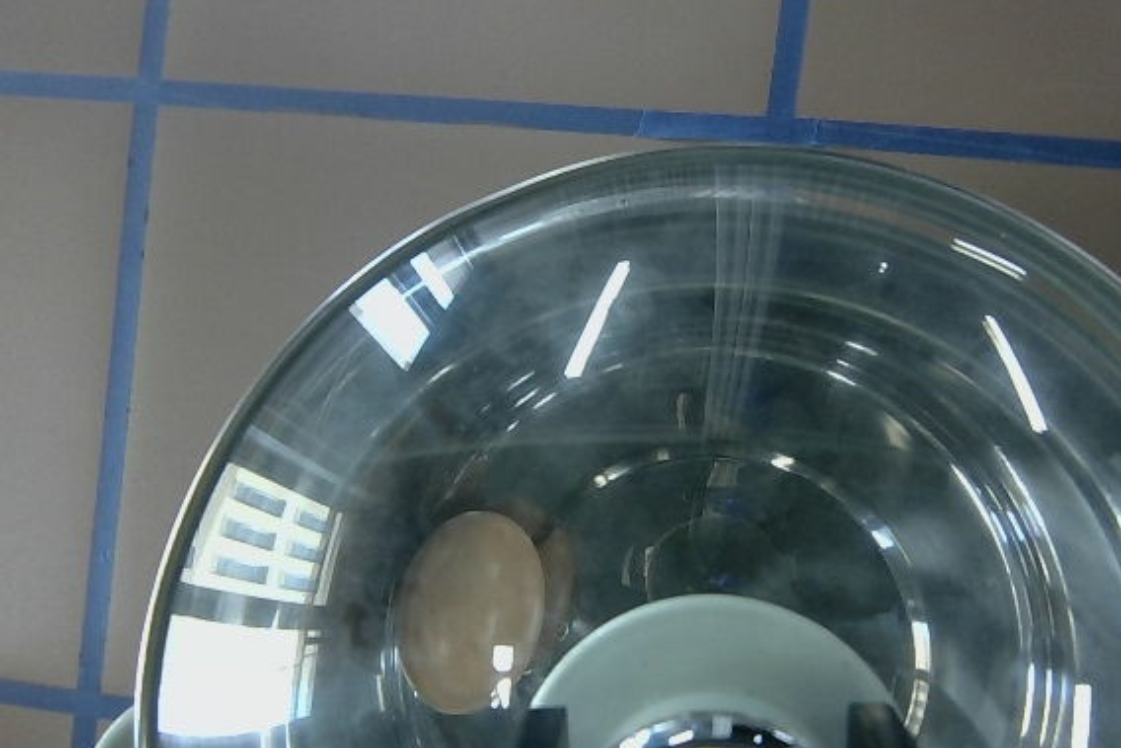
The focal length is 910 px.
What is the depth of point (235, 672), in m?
0.201
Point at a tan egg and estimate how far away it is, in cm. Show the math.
Location: (470, 597)
Edges: (437, 709), (501, 516)
Span in the image = √((501 − 437)² + (709 − 516)²) = 203 px
True span ≈ 5.4 cm
Distance = focal length × true span / span in the image = 910 × 5.4 / 203 = 24.2 cm
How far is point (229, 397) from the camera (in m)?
0.346
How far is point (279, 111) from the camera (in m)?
0.346
